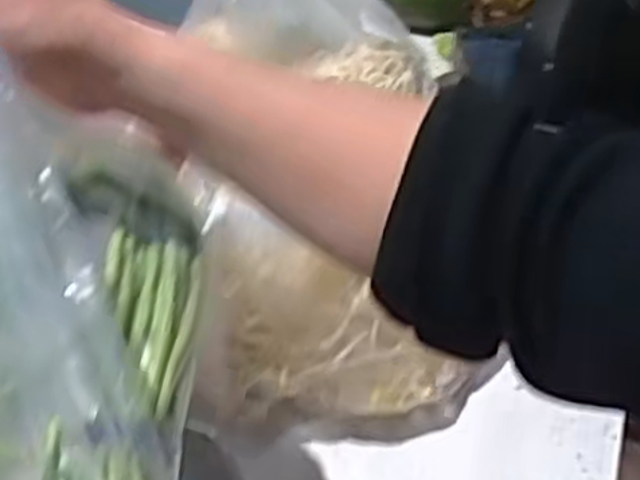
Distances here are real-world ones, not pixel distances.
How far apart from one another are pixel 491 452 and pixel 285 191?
354mm

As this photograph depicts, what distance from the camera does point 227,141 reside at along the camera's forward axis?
45.7cm

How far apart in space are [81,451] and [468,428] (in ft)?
1.275

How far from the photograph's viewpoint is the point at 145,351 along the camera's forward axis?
0.463 meters

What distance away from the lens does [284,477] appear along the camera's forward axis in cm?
70.7

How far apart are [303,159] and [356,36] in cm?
42.8

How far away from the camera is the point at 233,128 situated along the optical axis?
1.484ft

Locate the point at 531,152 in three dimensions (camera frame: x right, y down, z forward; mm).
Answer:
(86, -36, 403)

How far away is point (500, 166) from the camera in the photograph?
0.403 m

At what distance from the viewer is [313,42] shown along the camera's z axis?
887 mm

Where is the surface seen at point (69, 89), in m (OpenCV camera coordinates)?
(-0.119, -0.071, 0.450)

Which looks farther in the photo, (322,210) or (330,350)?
(330,350)

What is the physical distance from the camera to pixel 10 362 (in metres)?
0.433

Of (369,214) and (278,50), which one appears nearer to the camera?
(369,214)

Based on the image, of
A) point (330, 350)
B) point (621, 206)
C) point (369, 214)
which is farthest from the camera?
point (330, 350)

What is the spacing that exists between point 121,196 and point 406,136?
154mm

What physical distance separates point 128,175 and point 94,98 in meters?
0.063

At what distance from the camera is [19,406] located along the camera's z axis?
17.00 inches

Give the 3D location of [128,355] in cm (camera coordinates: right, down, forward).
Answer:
(-8.9, 5.3, 45.3)

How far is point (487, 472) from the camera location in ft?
2.385

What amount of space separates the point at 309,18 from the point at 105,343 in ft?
1.641

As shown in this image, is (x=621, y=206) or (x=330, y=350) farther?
(x=330, y=350)

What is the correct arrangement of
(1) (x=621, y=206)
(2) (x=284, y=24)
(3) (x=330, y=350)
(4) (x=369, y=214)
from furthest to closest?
(2) (x=284, y=24)
(3) (x=330, y=350)
(4) (x=369, y=214)
(1) (x=621, y=206)
